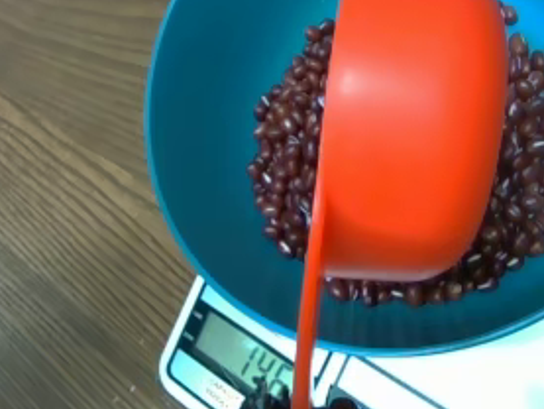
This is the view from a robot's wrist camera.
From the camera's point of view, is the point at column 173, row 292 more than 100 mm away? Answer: yep
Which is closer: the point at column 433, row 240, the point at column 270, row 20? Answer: the point at column 433, row 240
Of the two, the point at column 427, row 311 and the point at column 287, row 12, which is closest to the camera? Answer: the point at column 427, row 311
